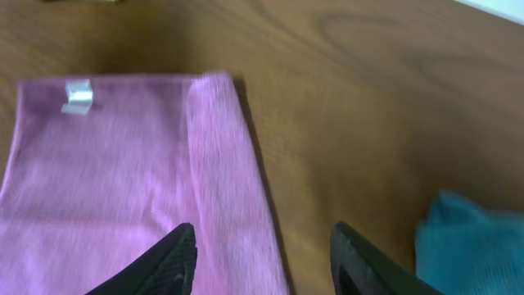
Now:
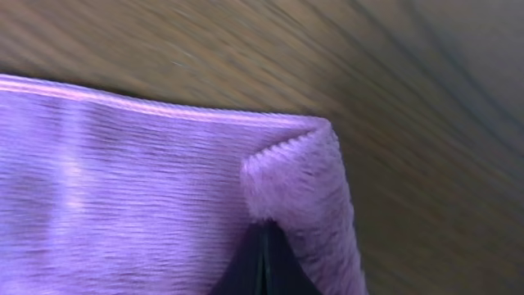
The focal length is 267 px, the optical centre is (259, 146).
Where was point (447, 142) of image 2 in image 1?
[352, 84]
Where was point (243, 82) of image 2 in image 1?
[260, 70]
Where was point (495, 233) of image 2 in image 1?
[382, 120]
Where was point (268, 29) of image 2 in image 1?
[268, 51]
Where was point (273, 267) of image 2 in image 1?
on the gripper
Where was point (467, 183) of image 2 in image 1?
[364, 100]
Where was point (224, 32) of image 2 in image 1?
[251, 54]
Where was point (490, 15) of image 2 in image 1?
[367, 34]
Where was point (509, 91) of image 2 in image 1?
[381, 62]
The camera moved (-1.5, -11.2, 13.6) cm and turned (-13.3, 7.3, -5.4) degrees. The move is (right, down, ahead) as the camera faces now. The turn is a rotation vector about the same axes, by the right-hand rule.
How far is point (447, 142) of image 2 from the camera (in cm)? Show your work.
Same point in image 1: (352, 84)
Lens distortion: small
With the camera's turn undone = (352, 84) rotated by (13.3, -7.3, 5.4) degrees = (330, 26)
Disparity in x = 330 - 447 = -117 px
Pixels from centre = 330 - 259 = 71 px
Depth = (focal length * move right - pixels from centre * move ahead) / disparity = (267 * (-1.5) - 71 * 13.6) / (-117) = (-400.5 - 965.6) / (-117) = -1366.1 / (-117) = 11.7 cm
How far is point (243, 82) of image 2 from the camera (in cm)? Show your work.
Same point in image 1: (260, 70)
Lens distortion: small
With the camera's turn undone = (260, 70) rotated by (13.3, -7.3, 5.4) degrees = (235, -5)
Disparity in y = -5 - 82 = -87 px
Pixels from centre = -5 - 146 = -151 px
Depth = (focal length * move down - pixels from centre * move ahead) / disparity = (267 * (-11.2) - (-151) * 13.6) / (-87) = (-2990.4 - (-2053.6)) / (-87) = -936.8 / (-87) = 10.8 cm
